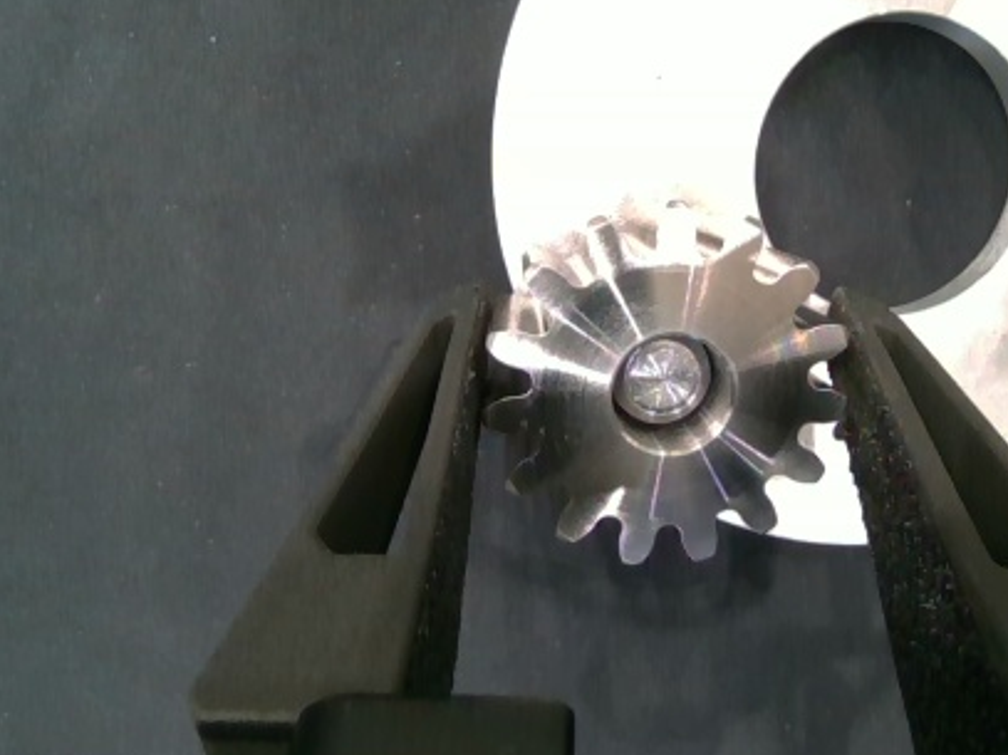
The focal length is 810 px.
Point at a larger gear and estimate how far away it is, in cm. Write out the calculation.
Pixel: (660, 384)
Edge pixels: (661, 529), (671, 205)
Apparent span = √((671 − 661)² + (529 − 205)²) = 324 px
True span ≈ 4.4 cm
Depth = focal length × true span ÷ apparent span = 810 × 4.4 ÷ 324 = 11.0 cm
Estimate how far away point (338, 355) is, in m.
0.133
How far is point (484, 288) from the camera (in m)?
0.122
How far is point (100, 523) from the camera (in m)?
0.134
